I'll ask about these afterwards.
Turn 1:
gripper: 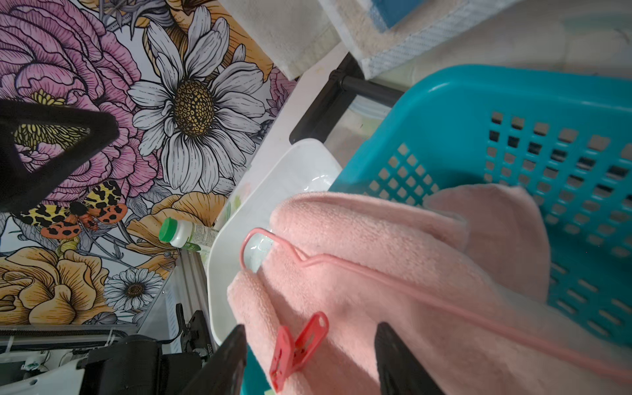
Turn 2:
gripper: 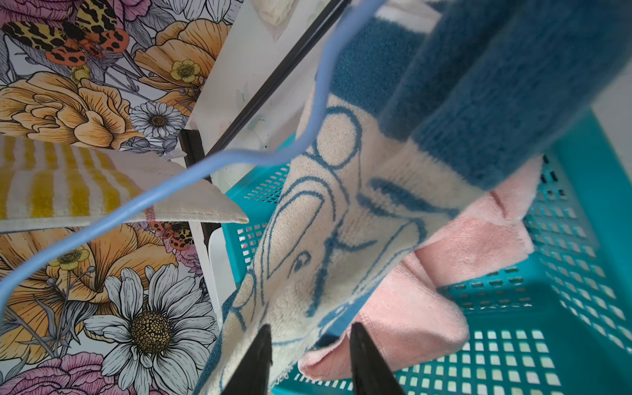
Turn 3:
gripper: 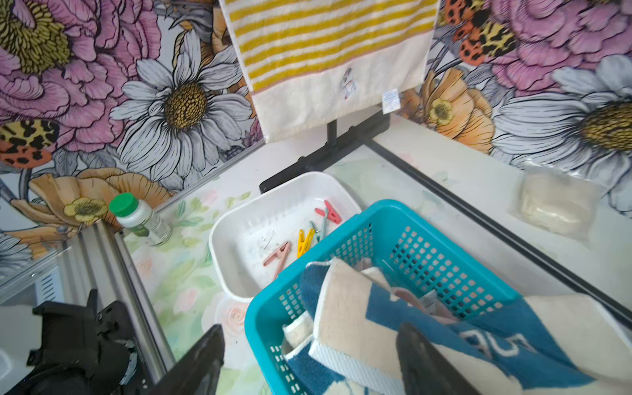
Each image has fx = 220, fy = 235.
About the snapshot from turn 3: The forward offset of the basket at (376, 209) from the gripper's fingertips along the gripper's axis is 225 millimeters.
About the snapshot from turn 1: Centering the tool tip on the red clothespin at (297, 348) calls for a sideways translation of 9 millimeters left.
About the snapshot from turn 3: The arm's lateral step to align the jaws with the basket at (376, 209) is 94 millimeters right.
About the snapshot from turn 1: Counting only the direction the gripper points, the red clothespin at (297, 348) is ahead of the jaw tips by 23 millimeters.
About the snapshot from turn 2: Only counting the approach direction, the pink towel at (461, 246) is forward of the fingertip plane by 106 millimeters.
